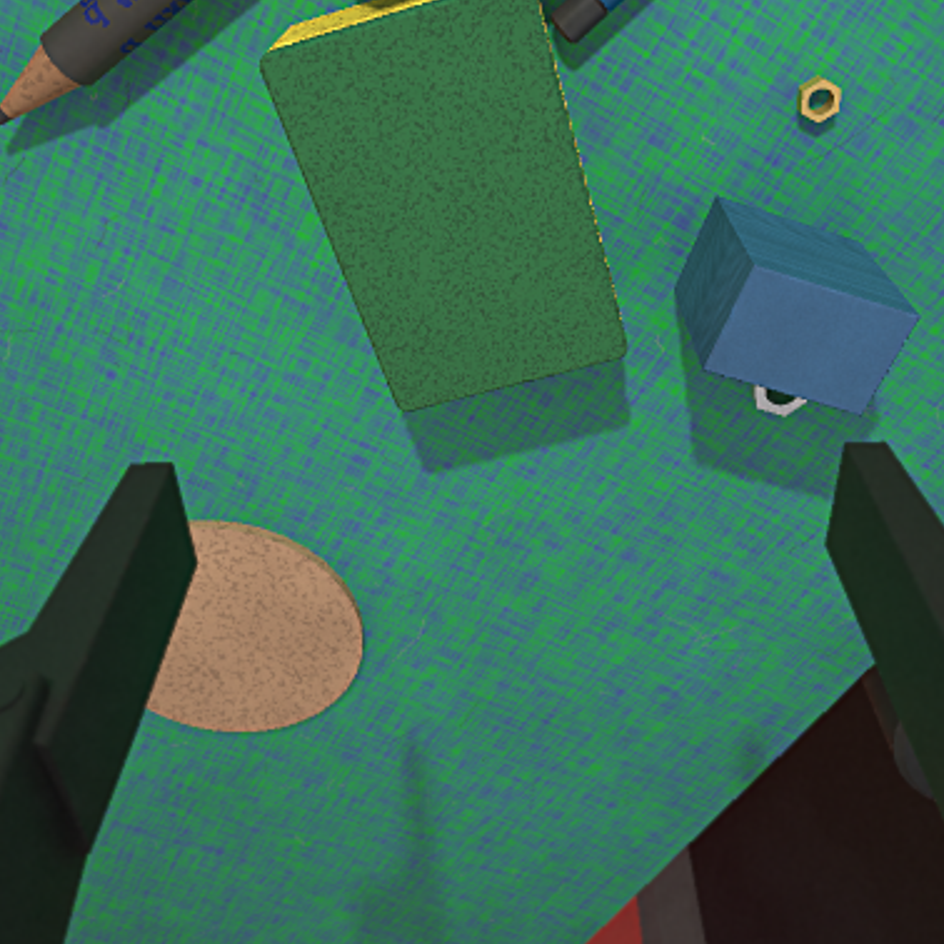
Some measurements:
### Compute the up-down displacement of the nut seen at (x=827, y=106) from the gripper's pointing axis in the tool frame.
Up by 0.8 centimeters

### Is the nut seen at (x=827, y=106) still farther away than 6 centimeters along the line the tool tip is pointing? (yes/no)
Yes

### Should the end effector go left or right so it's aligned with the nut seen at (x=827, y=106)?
Right

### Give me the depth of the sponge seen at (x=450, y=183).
Around 23.2 centimeters

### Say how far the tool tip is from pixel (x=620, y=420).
Around 17.7 centimeters

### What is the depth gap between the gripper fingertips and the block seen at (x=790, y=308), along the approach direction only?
Around 10.2 centimeters

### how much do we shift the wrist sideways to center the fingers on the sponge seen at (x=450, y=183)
Left by 1.2 centimeters

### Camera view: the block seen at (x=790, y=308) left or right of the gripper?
Right

